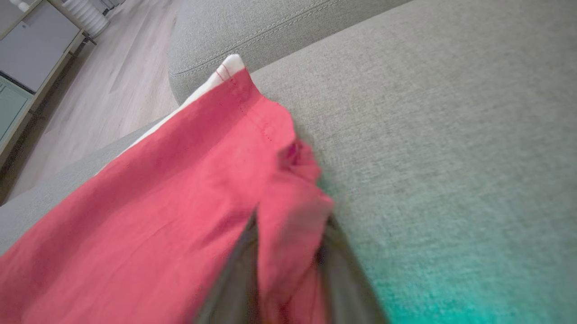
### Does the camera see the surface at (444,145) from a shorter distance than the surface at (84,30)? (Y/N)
Y

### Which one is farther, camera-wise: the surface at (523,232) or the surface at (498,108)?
The surface at (498,108)

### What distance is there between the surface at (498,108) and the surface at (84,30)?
122.9 inches

